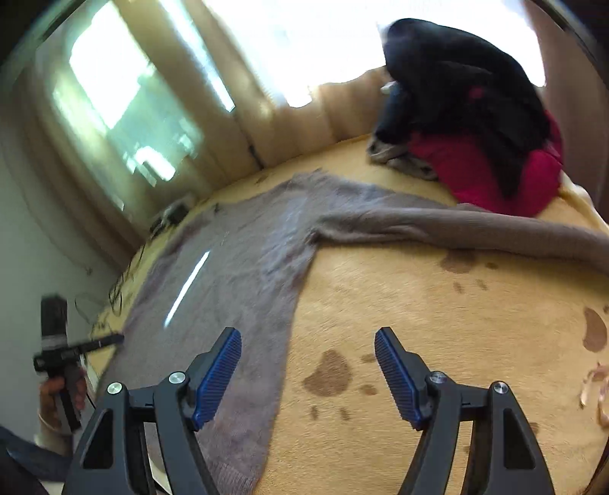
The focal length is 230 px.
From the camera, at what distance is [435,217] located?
0.197m

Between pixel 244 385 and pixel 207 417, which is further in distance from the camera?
pixel 244 385

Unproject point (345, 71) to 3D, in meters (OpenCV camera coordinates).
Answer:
(0.079, -0.420, 0.362)

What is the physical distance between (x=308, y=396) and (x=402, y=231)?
7.04 inches

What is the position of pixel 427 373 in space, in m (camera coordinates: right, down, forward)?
(0.045, 0.039, 0.074)

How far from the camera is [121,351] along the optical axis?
1.063ft

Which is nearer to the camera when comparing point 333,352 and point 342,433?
point 342,433

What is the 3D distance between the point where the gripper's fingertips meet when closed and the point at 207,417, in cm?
7.6

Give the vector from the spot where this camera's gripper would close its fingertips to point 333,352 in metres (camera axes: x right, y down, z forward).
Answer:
(0.021, 0.034, 0.060)

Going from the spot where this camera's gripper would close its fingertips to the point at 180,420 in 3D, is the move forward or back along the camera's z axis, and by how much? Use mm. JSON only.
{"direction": "back", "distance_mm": 79}

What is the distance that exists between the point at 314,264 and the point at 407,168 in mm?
211

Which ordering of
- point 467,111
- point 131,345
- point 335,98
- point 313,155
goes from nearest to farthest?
1. point 467,111
2. point 131,345
3. point 335,98
4. point 313,155

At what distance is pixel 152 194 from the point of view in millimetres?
771

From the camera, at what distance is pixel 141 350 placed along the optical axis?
0.301 metres

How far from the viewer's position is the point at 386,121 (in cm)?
27.7

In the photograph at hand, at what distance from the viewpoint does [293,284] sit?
10.21 inches

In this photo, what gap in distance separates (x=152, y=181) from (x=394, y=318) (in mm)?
913

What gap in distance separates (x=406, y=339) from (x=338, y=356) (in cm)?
5.8

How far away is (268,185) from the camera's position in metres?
0.509

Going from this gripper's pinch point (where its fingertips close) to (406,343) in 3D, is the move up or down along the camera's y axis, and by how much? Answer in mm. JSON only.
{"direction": "down", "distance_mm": 22}

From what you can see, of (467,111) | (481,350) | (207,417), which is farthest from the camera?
(467,111)

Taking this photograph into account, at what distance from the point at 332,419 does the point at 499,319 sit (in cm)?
15.3

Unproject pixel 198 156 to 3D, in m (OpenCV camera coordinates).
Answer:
(-0.323, -0.333, 0.582)

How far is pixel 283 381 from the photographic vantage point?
0.620ft

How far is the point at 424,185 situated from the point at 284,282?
0.752 feet

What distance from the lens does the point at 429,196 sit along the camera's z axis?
0.263m

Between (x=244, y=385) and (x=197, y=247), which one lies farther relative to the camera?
(x=197, y=247)
